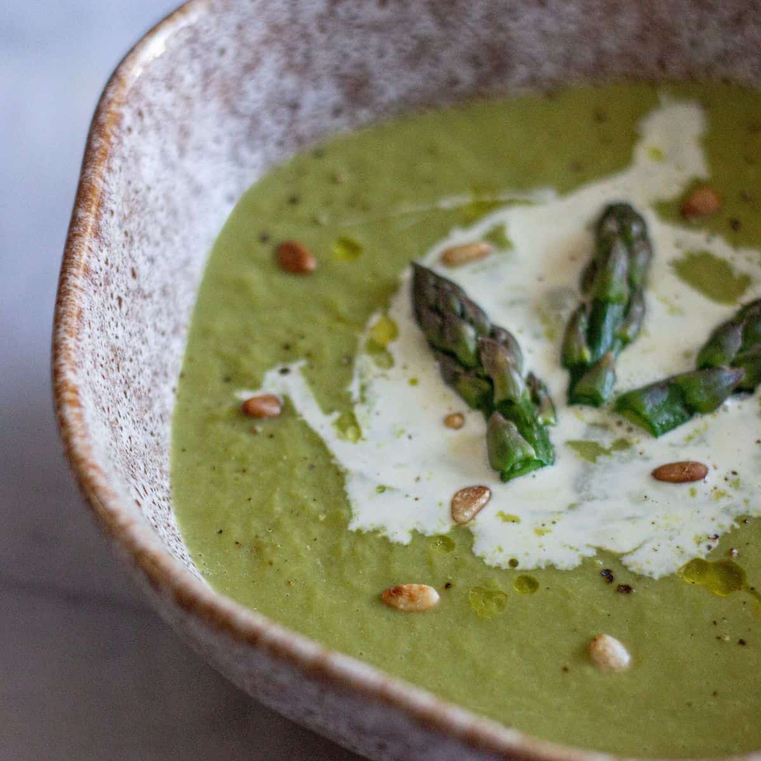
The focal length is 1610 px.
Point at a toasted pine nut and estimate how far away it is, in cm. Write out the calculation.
Pixel: (410, 597)
Edges: (380, 597), (437, 597)
Span in the image = 437 - 380 = 57 px
Real span: about 1.2 cm
Distance from the camera = focal length * real span / span in the image = 1610 * 1.2 / 57 = 33.9 cm
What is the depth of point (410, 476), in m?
0.362
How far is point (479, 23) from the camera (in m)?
0.426
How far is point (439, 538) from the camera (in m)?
0.352
